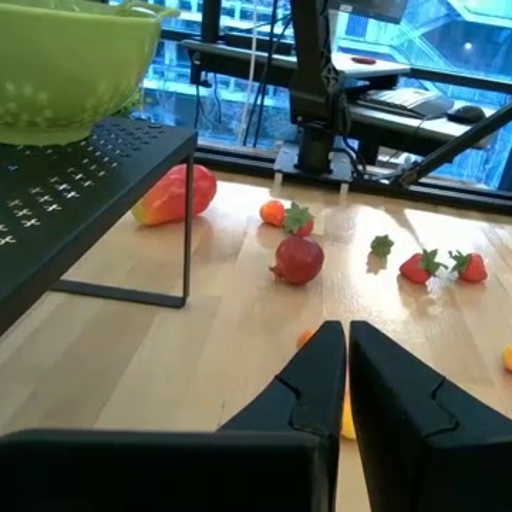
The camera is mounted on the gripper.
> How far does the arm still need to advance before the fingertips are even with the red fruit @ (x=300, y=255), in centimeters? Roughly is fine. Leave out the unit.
33
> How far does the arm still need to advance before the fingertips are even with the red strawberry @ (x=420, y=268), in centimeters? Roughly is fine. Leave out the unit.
37
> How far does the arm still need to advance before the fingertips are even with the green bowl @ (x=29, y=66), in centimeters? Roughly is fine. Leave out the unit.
12
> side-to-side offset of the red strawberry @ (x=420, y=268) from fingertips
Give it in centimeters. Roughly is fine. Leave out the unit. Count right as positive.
12
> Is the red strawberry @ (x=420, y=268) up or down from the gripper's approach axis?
down
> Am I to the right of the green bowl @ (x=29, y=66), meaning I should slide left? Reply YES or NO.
YES
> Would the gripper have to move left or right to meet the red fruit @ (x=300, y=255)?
left
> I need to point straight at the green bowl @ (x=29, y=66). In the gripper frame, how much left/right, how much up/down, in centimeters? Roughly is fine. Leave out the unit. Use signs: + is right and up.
[-13, 7]
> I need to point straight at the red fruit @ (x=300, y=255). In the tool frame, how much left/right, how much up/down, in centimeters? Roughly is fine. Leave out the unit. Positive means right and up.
[-1, -9]
